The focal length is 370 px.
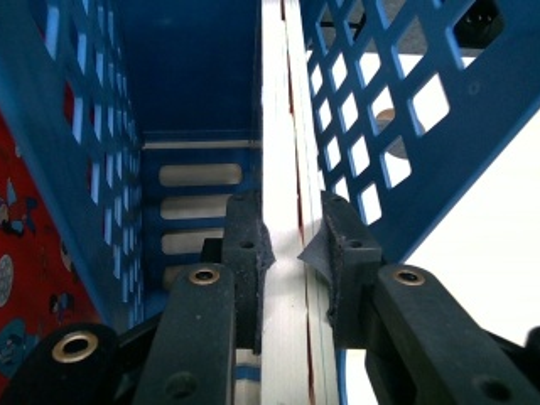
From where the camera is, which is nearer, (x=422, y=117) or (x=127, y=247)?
(x=127, y=247)

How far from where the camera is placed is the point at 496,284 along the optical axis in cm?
28.2

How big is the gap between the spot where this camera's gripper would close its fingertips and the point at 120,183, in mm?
64

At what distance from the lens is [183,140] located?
0.264 meters

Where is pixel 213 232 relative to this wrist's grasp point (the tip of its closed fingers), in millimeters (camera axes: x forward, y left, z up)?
(132, 42, -13)

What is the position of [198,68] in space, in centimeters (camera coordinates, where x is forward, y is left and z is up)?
(20.0, 4.0, 7.4)

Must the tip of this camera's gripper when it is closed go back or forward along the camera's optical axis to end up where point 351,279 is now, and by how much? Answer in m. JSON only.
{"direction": "back", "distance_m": 0.035}

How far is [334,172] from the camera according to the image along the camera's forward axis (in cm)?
14.6

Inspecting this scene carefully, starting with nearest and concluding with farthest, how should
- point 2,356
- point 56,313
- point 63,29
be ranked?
point 63,29
point 2,356
point 56,313

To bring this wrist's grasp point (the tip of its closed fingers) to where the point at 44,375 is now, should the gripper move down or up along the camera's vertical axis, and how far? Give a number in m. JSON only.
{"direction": "down", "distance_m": 0.018}

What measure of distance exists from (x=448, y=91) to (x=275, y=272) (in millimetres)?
57

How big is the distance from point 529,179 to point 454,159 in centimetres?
30.4

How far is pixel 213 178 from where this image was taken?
0.852 ft

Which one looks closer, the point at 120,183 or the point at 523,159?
the point at 120,183

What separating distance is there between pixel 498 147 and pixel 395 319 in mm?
39

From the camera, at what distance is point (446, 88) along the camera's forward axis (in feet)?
0.281

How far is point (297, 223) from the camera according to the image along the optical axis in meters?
0.094

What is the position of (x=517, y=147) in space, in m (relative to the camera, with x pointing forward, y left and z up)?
(0.337, -0.221, 0.049)

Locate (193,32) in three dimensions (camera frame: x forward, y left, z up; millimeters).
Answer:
(175, 37, 82)

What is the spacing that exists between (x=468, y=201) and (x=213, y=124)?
213 millimetres

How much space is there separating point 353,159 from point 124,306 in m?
0.091

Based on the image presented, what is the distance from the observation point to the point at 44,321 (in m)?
0.145

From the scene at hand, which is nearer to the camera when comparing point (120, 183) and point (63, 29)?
point (63, 29)

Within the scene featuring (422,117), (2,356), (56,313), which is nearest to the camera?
(2,356)

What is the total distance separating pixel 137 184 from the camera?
7.96 inches

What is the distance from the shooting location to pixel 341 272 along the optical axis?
7.8 centimetres

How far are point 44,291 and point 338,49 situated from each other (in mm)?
148
